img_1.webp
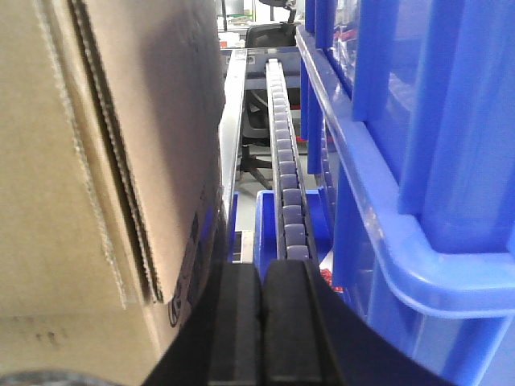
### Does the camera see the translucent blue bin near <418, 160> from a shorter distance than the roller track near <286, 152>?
yes

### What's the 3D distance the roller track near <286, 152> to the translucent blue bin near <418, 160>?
0.467m

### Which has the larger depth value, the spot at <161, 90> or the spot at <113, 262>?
the spot at <161, 90>

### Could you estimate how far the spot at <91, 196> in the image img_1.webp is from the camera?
0.147m

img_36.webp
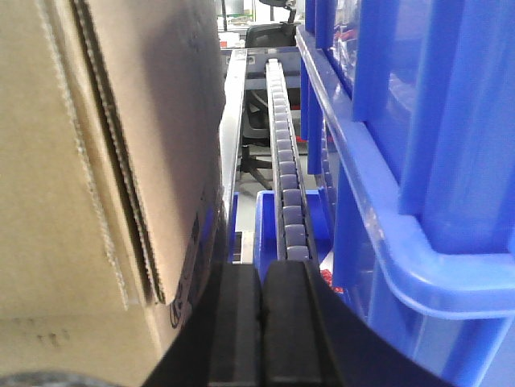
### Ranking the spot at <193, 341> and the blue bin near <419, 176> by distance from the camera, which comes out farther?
the blue bin near <419, 176>

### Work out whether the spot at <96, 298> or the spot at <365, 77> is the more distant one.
the spot at <365, 77>

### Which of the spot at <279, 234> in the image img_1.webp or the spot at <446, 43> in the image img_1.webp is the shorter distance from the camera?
the spot at <446, 43> in the image img_1.webp

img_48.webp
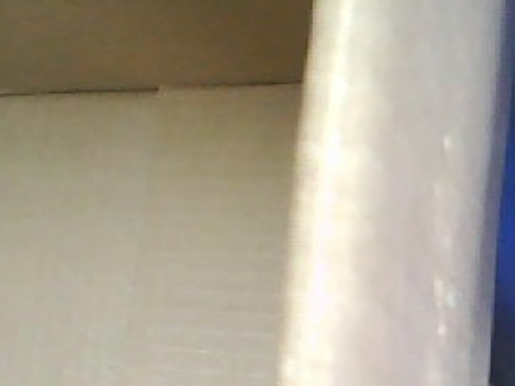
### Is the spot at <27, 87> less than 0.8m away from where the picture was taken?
yes

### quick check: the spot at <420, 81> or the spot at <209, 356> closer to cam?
the spot at <420, 81>

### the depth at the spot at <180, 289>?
0.350m

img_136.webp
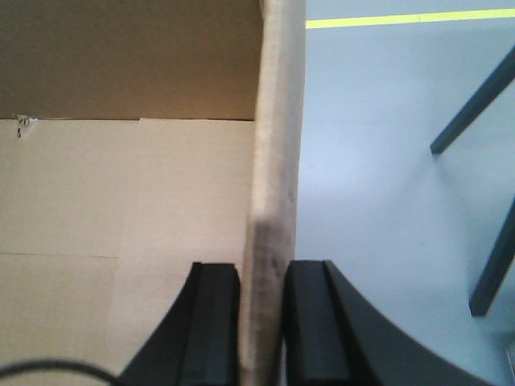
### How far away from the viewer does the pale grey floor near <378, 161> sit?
1.244m

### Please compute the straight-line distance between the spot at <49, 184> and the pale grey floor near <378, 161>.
1.053m

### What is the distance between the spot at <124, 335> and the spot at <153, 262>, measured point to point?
0.057m

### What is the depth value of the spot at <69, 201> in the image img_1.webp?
0.147m

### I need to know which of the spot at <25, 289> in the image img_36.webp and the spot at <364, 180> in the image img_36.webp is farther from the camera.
the spot at <364, 180> in the image img_36.webp

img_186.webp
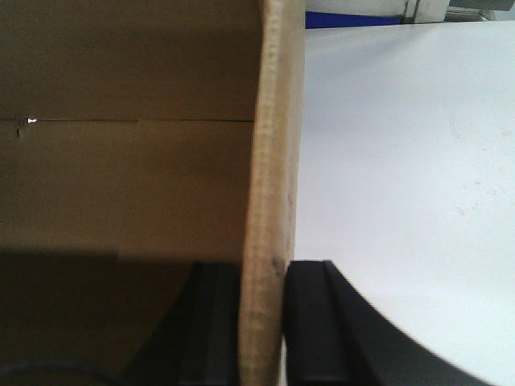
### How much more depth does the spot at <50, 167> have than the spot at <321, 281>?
0.291m

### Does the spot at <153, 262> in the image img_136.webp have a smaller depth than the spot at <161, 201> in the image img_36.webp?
no

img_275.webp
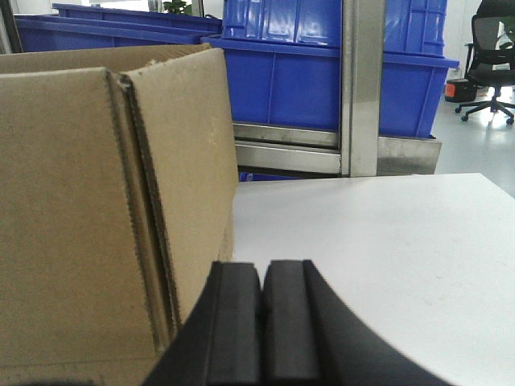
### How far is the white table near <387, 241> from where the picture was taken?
0.517m

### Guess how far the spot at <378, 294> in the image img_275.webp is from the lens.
0.424m

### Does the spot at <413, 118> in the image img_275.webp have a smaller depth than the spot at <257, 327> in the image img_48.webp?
no

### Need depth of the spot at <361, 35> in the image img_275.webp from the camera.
0.654m

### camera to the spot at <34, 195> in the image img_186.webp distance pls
0.383m

